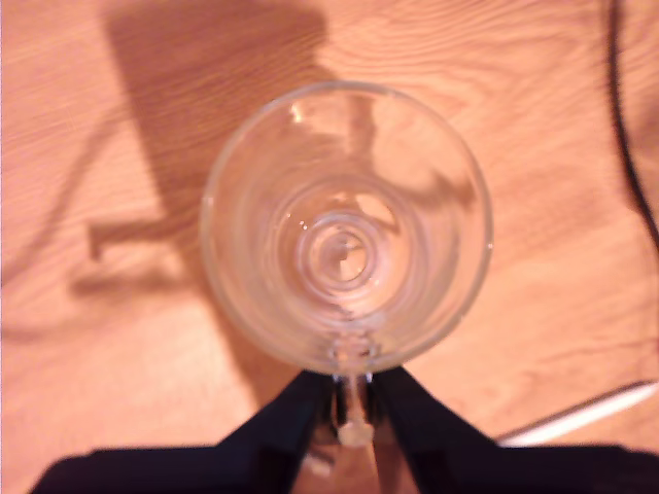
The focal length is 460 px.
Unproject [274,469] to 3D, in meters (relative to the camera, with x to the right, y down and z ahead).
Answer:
(-0.009, 0.029, 0.063)

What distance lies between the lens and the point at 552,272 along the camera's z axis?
268 millimetres

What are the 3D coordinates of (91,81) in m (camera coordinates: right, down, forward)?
(-0.122, -0.086, 0.230)

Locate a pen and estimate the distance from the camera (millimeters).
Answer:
(577,416), 273 millimeters

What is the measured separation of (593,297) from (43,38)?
0.322 metres

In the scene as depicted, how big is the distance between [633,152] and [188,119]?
24.8 centimetres

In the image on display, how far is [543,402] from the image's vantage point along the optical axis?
0.894 feet

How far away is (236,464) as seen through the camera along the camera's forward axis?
56 mm

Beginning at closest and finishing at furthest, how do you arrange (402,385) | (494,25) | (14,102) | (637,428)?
1. (402,385)
2. (14,102)
3. (494,25)
4. (637,428)

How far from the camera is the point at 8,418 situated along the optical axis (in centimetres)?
23.4

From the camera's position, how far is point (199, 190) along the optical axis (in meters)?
0.240

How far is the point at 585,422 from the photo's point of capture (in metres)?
0.274

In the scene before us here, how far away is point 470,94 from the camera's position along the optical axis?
0.255m

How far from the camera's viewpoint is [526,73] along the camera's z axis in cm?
25.8

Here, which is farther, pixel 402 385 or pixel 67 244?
pixel 67 244

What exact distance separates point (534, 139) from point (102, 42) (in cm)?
23.1

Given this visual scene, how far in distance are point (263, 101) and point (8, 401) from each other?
0.652ft
